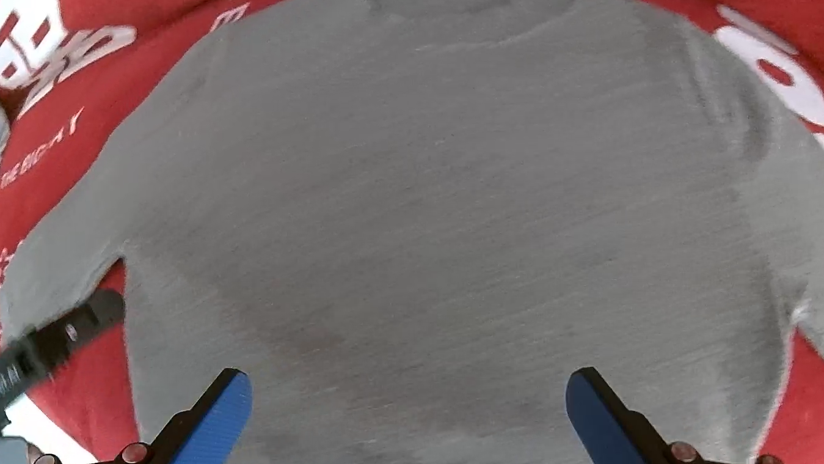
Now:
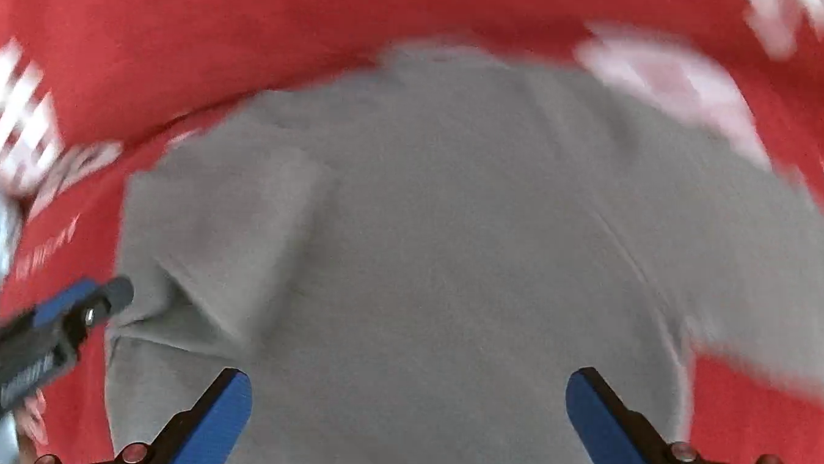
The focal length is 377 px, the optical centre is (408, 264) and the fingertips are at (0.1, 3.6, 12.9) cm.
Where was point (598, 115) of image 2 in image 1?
[739, 99]
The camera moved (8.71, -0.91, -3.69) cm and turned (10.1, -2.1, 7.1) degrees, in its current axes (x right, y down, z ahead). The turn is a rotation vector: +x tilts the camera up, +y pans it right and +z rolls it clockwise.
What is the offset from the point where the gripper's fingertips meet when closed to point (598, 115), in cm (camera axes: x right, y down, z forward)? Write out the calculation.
Same point in image 1: (739, 99)
Lens distortion: too large to triangulate
Estimated depth ≈ 20.2 cm
Right of the camera ≈ 12.0 cm
Down from the camera ≈ -9.3 cm
From the fingertips = (right, down, depth) - fingertips = (12.0, -9.3, 20.2) - (0.1, 3.6, 12.9) = (11.9, -12.9, 7.3) cm
Between the fingers? no
